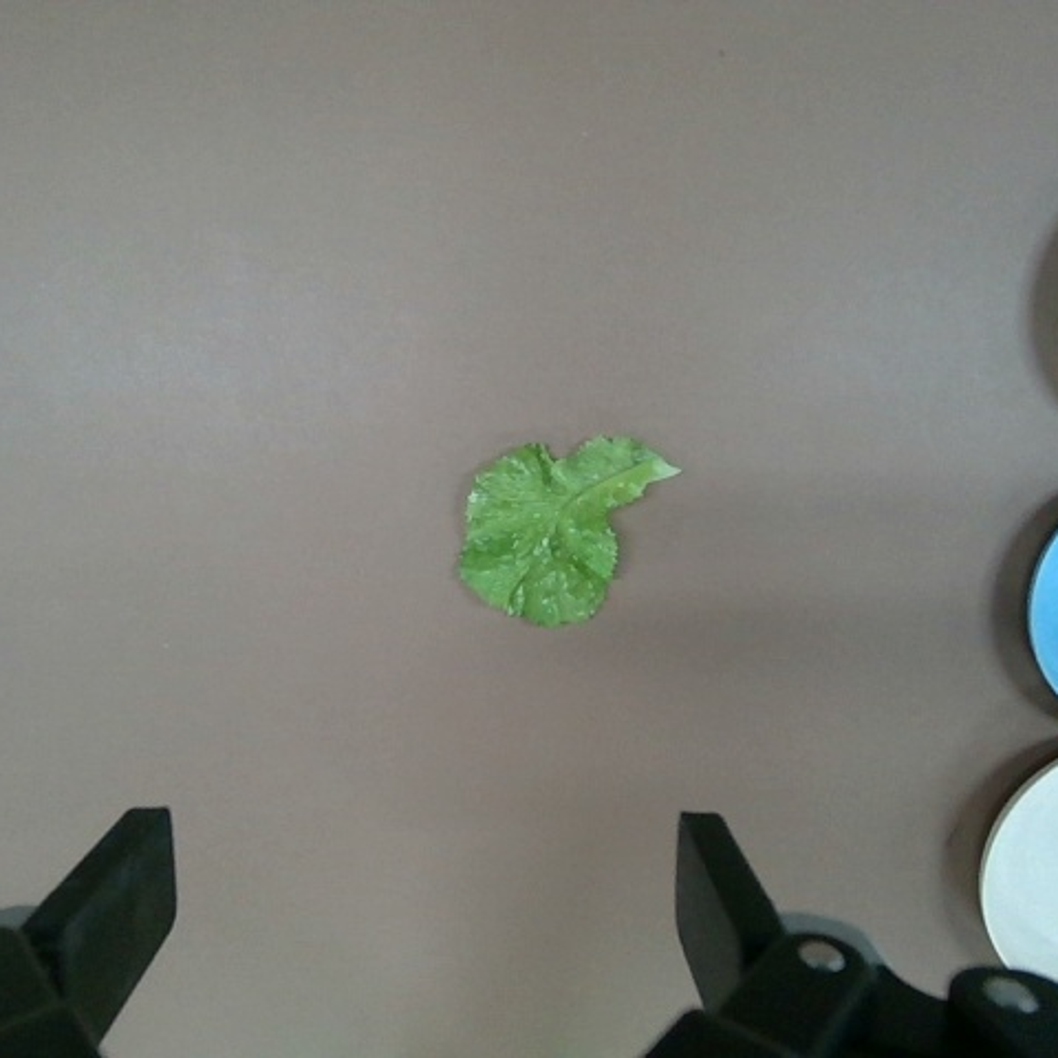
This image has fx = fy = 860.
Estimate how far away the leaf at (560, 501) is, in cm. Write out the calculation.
Actual span ≈ 14.2 cm
Opposite edges: (499, 607), (598, 437)
Span in pixels = sqrt((598 - 499)^2 + (607 - 437)^2) = 197 px
Distance from the camera = focal length * actual span / span in pixels = 860 * 14.2 / 197 = 62.0 cm
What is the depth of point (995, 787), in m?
0.651
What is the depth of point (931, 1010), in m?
0.102
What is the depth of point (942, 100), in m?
0.582
